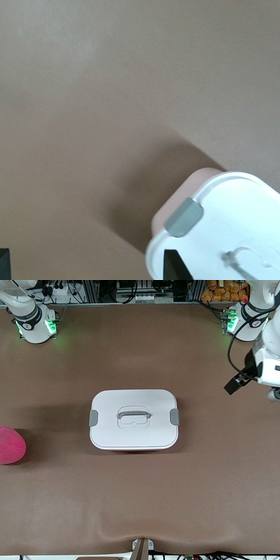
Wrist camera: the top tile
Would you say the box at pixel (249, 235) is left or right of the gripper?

right

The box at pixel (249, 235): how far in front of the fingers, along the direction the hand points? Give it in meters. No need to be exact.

0.25 m

